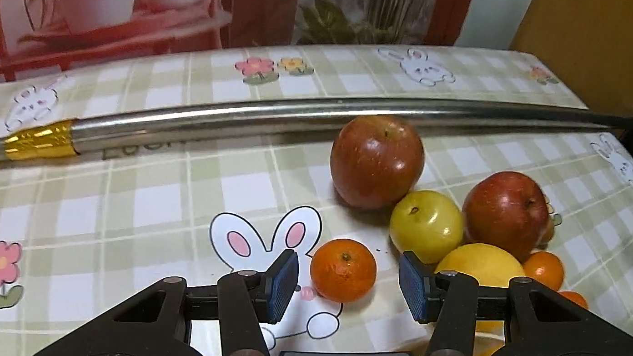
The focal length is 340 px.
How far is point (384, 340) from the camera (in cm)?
18.4
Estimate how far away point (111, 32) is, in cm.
40.5
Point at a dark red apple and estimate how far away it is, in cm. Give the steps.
Position in the image: (376, 161)
Opposite edges: (329, 162), (424, 162)
Apparent size = 424 - 329 = 95 px
Real size ≈ 6.2 cm
Depth = focal length · real size / apparent size = 340 · 6.2 / 95 = 22.2 cm
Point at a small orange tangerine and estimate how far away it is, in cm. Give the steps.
Position in the image: (344, 270)
Opposite edges: (311, 261), (375, 280)
Apparent size = √((375 - 311)² + (280 - 261)²) = 67 px
Real size ≈ 3.8 cm
Depth = focal length · real size / apparent size = 340 · 3.8 / 67 = 19.3 cm
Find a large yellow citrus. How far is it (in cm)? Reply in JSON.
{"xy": [481, 266], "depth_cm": 16.9}
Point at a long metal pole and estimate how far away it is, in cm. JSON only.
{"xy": [307, 115], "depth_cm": 26.2}
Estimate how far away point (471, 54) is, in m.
0.479
